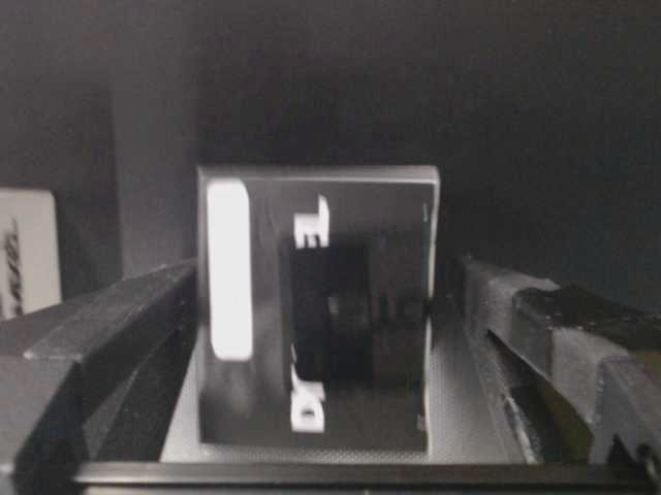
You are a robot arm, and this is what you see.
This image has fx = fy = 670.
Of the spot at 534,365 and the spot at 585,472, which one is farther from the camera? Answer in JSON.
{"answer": "spot at 534,365"}
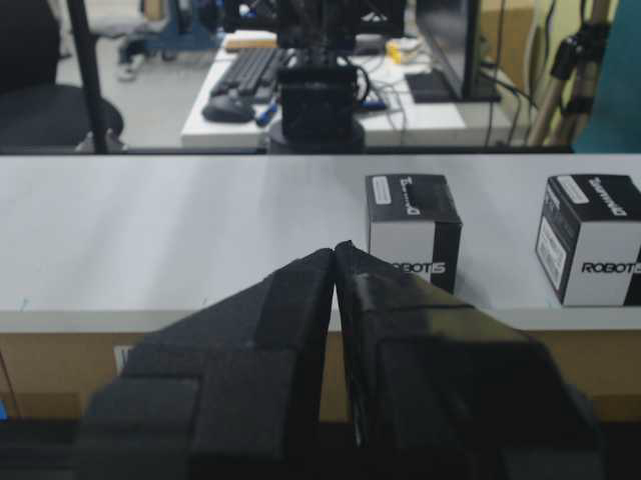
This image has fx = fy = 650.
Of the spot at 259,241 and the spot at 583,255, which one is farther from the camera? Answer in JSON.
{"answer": "spot at 259,241"}
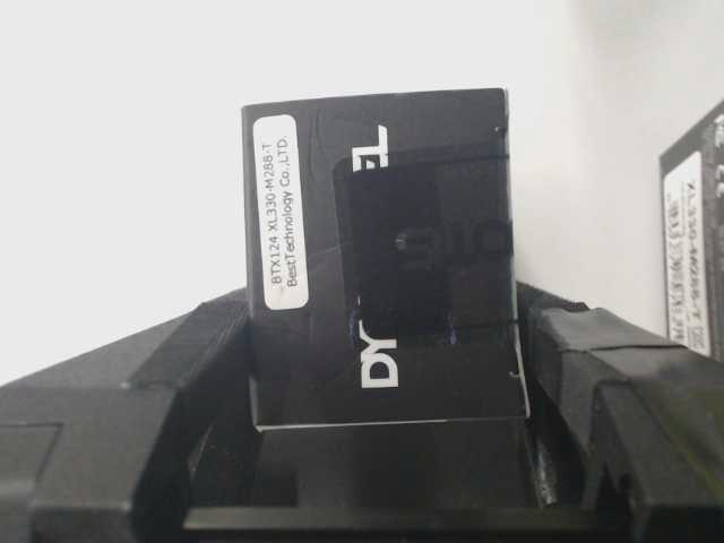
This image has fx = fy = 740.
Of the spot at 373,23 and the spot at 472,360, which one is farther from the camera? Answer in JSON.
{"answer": "spot at 373,23"}
